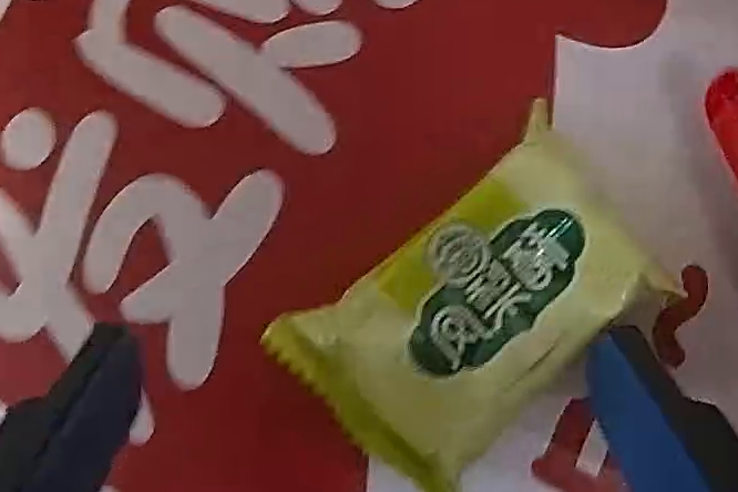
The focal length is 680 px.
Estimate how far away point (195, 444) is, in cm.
13.1
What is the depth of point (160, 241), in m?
0.144
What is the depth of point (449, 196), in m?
0.137
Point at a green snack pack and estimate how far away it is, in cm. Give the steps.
Position in the image: (424, 361)
Opposite edges: (347, 431), (612, 213)
Apparent size = sqrt((612 - 347)^2 + (431 - 213)^2) = 343 px
Real size ≈ 6.2 cm
Depth = focal length * real size / apparent size = 680 * 6.2 / 343 = 12.3 cm
